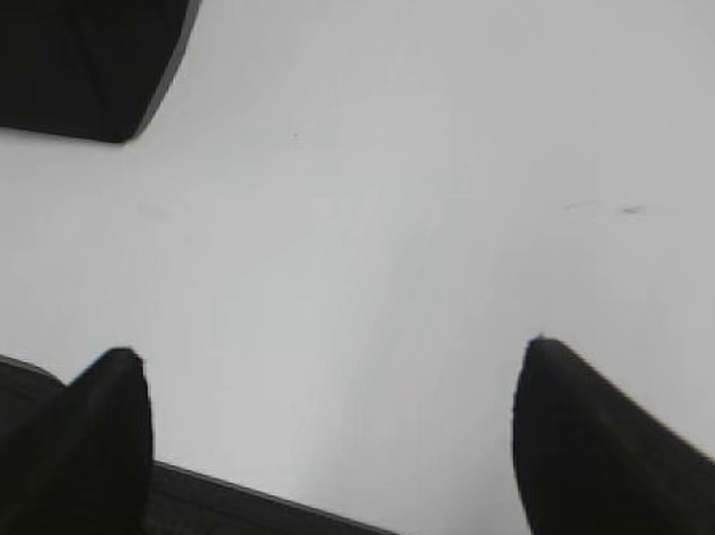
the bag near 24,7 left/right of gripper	left
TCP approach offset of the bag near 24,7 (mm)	242
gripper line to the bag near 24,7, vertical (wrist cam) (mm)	28 up
